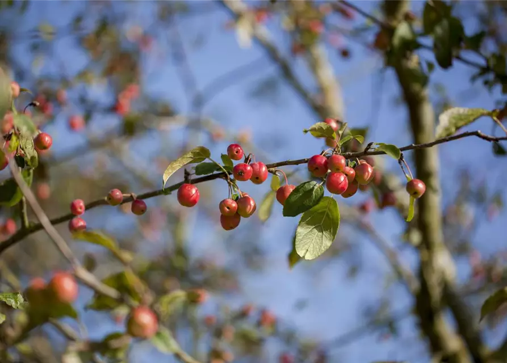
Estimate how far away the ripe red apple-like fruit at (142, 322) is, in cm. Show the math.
Edge pixels: (143, 305), (143, 338)
True size: about 2.2 cm
Size in pixels = 338 - 305 = 33 px
Focal length: about 1110 px
Distance from the camera = focal length * true size / size in pixels = 1110 * 2.2 / 33 = 74.0 cm
